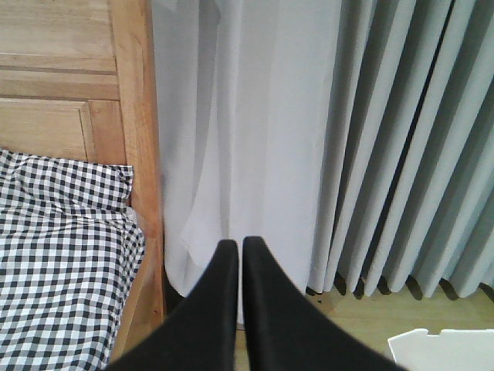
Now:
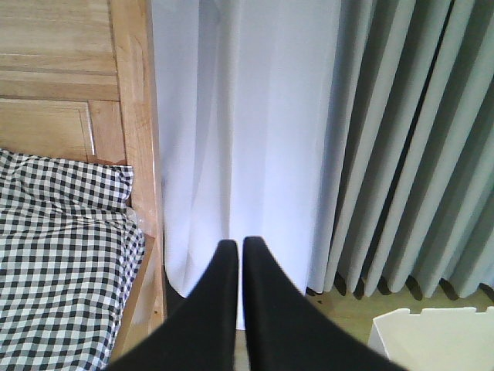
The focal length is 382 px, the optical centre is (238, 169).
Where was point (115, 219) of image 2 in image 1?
[115, 218]
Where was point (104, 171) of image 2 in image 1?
[104, 170]
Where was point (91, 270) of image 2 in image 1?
[91, 269]
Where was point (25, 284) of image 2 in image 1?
[25, 284]
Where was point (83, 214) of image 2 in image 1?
[83, 214]
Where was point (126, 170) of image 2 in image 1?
[126, 170]
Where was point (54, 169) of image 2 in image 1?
[54, 169]
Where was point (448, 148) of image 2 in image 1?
[448, 148]
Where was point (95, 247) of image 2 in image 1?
[95, 247]
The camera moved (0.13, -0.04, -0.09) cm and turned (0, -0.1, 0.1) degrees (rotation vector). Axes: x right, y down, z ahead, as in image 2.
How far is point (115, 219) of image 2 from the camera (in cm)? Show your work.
Same point in image 1: (115, 218)
Lens distortion: small
Without the rotation = (115, 218) rotated by (0, 0.1, -0.1) degrees = (116, 218)
Parallax in x = 116 - 115 = 1 px, too small to triangulate
Depth ≈ 81.0 cm
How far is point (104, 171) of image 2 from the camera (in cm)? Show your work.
Same point in image 1: (104, 170)
Lens distortion: small
Without the rotation = (104, 170) rotated by (0, 0.1, -0.1) degrees = (105, 170)
Parallax in x = 105 - 104 = 1 px, too small to triangulate
Depth ≈ 84.0 cm
